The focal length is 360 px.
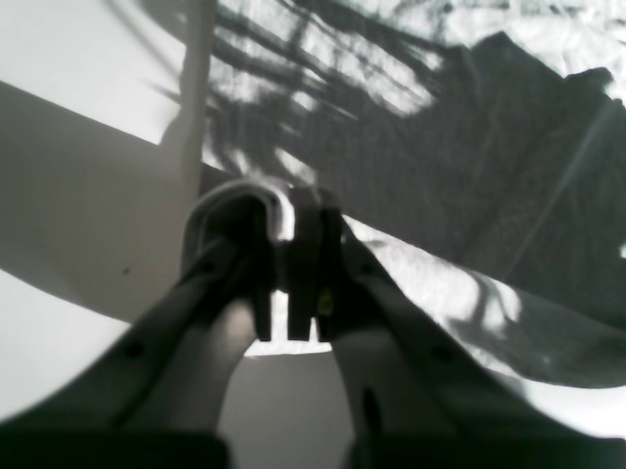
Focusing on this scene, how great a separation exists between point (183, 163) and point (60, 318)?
9.0cm

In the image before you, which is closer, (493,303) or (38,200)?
(38,200)

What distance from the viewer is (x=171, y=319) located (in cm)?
6.7

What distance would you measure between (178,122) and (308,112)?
0.072m

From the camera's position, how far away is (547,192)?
0.242 meters

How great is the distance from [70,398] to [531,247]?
0.255m

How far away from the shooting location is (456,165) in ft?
0.733

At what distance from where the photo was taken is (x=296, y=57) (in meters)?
0.207

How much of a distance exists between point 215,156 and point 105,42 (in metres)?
0.078

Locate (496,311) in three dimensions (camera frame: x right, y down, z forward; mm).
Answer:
(110, 46, 220)

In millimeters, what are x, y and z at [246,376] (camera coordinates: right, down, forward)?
(-32, 68, 167)

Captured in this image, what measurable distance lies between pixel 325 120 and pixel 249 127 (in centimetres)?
4.4

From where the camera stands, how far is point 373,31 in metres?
0.222

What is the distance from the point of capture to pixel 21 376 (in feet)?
0.462

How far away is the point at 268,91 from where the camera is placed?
19.9cm

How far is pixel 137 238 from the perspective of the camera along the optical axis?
164 mm

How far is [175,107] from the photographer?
0.178 metres

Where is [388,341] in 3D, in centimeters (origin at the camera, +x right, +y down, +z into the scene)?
(1.5, 2.1, 7.0)

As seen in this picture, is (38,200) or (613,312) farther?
(613,312)

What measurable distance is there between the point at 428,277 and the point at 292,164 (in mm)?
100
